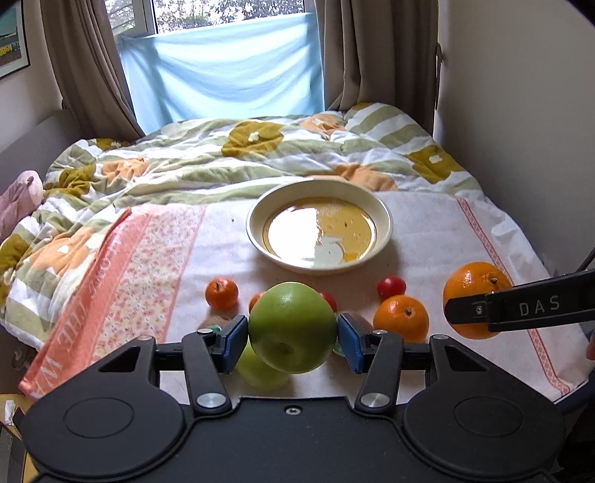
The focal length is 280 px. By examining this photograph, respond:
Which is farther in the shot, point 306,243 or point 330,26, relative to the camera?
point 330,26

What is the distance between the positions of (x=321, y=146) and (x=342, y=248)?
0.65m

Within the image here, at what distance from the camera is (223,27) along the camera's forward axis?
108.3 cm

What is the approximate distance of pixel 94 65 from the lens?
93.6 cm

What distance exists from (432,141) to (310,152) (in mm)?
517

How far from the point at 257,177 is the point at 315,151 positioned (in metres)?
0.22

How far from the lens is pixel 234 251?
38.6 centimetres

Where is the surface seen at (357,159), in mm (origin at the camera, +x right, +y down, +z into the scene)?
(220, -332, 882)

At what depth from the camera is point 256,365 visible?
0.23 metres

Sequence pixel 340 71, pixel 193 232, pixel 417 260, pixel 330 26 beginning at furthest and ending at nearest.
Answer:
pixel 340 71 > pixel 330 26 > pixel 193 232 > pixel 417 260

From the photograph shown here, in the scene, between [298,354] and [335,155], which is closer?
[298,354]

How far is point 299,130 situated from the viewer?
0.96 m

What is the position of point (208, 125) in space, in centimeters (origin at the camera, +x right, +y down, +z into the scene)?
(-38.6, -60.8, 112.8)

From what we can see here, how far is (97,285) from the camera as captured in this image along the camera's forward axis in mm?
351

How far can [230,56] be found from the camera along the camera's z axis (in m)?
1.22

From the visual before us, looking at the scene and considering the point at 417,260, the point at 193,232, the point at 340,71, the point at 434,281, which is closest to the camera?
the point at 434,281

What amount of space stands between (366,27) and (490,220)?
1094mm

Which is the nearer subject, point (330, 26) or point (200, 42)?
point (330, 26)

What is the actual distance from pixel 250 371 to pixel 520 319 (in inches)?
8.10

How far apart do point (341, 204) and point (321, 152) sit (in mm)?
534

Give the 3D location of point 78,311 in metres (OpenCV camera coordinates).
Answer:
(-0.294, 0.073, 0.290)

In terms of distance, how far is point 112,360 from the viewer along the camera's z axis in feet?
0.25

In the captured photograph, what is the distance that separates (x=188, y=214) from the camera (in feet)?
1.50
